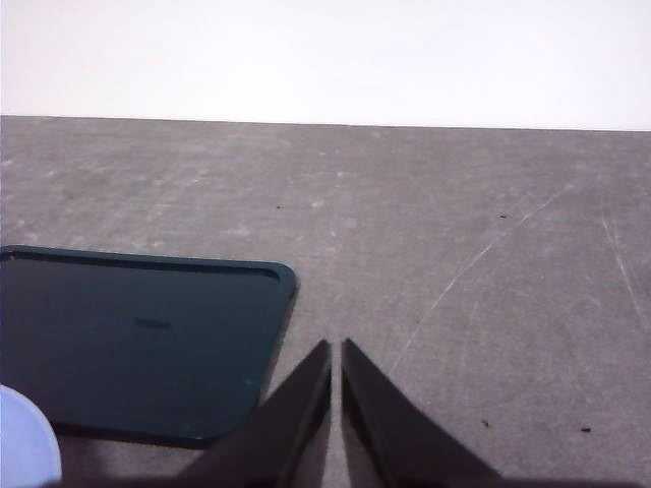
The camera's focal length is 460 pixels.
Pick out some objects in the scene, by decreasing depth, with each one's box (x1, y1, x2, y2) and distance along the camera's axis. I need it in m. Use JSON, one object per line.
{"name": "dark green tray", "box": [0, 246, 296, 447], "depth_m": 0.293}
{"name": "light blue round object", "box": [0, 386, 61, 488], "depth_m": 0.222}

